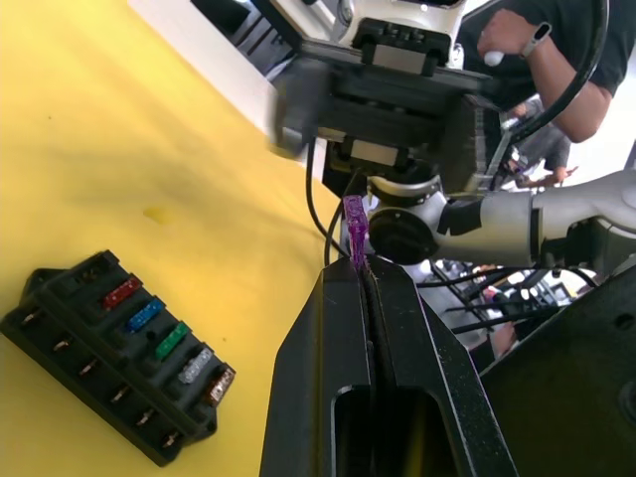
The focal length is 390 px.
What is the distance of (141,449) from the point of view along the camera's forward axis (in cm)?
16.1

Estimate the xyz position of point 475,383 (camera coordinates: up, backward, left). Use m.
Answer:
(-0.023, -0.061, -0.025)

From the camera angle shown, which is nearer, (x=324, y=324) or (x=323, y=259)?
(x=324, y=324)

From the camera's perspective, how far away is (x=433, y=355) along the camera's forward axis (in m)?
0.062

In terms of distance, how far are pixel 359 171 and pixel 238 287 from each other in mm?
133

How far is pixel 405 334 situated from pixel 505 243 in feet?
1.022

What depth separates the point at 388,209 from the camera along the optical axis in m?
0.361

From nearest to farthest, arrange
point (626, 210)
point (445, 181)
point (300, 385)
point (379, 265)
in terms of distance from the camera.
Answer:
point (300, 385)
point (379, 265)
point (445, 181)
point (626, 210)

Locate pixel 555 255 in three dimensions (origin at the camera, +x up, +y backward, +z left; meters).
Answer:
(-0.015, -0.316, -0.193)

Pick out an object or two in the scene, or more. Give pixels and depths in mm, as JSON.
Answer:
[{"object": "purple fuse", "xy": [355, 227], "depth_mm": 102}]

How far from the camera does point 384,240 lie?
1.247 feet

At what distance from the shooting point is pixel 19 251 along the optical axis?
176 millimetres

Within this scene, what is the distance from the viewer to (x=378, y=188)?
346 millimetres

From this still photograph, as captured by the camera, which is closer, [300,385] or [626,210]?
[300,385]

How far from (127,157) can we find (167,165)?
3.0 centimetres

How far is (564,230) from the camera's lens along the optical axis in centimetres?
30.6

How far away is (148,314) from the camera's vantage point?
0.163m

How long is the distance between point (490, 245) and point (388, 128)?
0.237 meters
